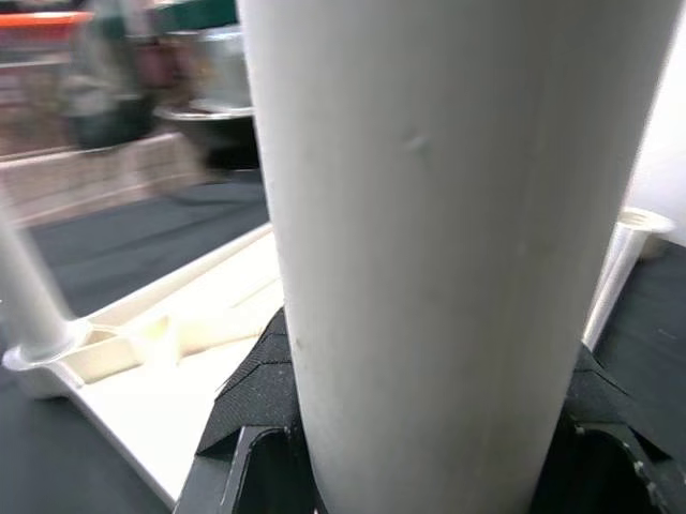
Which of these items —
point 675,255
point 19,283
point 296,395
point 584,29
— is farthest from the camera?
point 675,255

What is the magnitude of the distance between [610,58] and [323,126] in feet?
0.09

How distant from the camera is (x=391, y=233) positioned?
4.7cm

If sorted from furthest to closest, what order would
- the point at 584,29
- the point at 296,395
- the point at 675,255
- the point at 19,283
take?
the point at 675,255, the point at 19,283, the point at 296,395, the point at 584,29

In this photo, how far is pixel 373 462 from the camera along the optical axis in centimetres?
5.6

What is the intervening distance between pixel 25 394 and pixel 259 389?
0.39 m

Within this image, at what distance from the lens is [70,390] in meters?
0.32

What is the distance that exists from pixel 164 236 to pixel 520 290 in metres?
0.57

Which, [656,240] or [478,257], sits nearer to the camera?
[478,257]

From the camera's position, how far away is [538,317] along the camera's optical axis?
0.05m

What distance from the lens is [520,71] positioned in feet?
0.13

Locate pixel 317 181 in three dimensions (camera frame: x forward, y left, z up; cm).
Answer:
(4.9, 0.3, 0.8)

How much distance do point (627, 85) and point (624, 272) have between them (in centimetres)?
42.9

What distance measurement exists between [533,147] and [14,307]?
363 mm

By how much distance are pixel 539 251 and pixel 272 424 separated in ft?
0.14

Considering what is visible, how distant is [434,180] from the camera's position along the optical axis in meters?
0.04

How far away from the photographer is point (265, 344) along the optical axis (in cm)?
7.5

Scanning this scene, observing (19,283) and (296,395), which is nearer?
(296,395)

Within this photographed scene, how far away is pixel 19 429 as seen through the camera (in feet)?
1.04

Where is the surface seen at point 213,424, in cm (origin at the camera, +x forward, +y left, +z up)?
(6.1, 1.9, -2.4)

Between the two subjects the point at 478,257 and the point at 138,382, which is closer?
the point at 478,257

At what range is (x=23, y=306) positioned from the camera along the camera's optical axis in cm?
30.0

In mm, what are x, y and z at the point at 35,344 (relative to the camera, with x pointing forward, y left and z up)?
(316, 229, -67)
